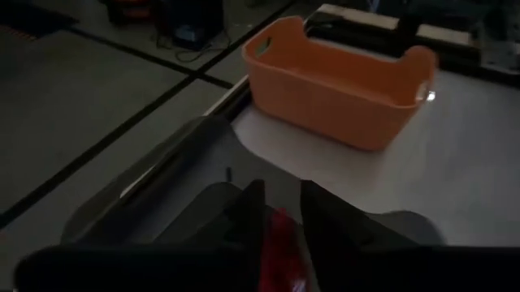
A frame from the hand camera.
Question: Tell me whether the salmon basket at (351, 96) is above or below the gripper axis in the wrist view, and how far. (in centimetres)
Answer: up by 1.6

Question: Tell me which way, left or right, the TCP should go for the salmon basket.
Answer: right

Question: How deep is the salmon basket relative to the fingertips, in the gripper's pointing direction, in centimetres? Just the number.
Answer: 16.3

